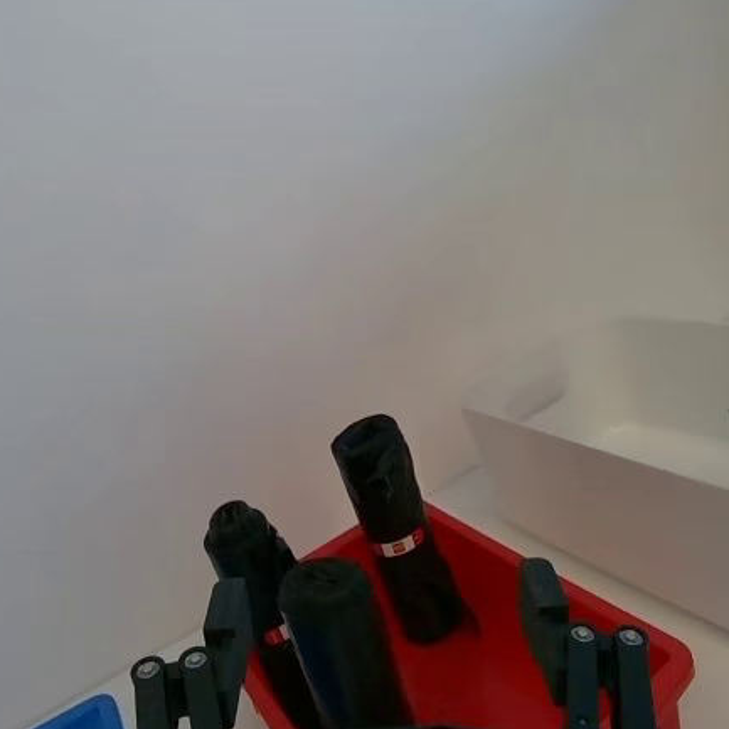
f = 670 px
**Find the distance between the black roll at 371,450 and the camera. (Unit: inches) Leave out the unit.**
15.4

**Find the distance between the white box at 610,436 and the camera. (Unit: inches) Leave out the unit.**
24.3

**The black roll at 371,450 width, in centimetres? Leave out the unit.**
3.8

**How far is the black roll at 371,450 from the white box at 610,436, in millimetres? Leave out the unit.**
322

